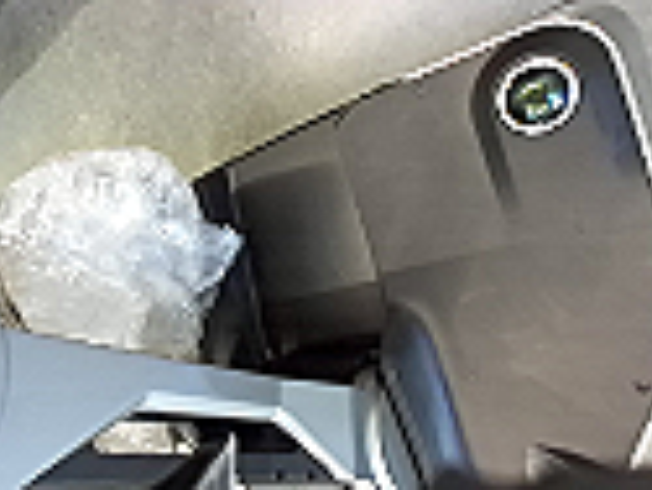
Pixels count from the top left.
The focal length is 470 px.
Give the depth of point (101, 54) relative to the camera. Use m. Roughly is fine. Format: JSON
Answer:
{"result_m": 0.92}
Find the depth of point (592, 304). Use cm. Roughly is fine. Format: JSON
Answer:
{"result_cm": 36}
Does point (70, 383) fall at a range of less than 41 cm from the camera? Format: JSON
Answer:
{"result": true}
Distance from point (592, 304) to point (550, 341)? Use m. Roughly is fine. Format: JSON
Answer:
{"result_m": 0.04}
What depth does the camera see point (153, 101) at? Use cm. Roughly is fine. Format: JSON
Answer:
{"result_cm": 89}
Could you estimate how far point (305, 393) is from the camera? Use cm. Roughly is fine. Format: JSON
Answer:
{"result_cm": 36}
